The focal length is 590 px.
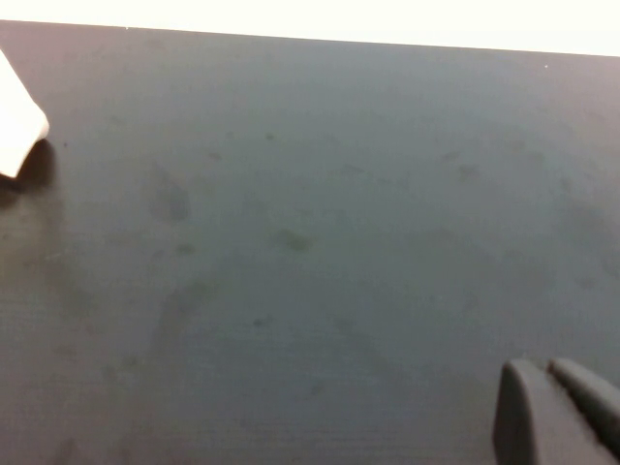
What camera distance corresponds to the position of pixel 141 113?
0.440 m

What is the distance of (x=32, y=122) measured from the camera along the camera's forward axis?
0.374 meters

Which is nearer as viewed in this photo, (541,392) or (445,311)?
(541,392)

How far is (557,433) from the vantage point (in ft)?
0.281

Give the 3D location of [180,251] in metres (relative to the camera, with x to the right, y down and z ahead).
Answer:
(-0.073, 0.004, 0.335)

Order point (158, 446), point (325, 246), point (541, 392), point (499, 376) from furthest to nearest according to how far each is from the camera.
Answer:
1. point (325, 246)
2. point (499, 376)
3. point (158, 446)
4. point (541, 392)

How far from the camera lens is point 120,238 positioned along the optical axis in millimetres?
338

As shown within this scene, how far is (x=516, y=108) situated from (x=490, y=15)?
15.1 centimetres

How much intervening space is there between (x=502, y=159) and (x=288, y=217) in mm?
173

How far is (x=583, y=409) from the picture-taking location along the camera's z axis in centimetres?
9.4

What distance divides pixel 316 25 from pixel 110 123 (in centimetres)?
25.1

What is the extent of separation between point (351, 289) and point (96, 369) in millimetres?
135

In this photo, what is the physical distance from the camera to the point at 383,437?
0.846 feet

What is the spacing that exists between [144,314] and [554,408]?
0.785ft

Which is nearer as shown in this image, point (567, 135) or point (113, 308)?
point (113, 308)

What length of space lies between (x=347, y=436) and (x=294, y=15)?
0.448 m

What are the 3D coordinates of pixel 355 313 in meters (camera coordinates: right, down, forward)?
(0.025, 0.036, 0.309)

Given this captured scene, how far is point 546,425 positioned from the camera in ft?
0.289

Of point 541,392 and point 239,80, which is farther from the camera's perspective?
point 239,80

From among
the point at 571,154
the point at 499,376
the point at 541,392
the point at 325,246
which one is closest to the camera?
the point at 541,392

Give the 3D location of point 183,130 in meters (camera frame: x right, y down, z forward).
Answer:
(-0.091, -0.084, 0.428)

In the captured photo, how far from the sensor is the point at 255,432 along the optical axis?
255mm

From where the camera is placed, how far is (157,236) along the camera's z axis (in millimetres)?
342
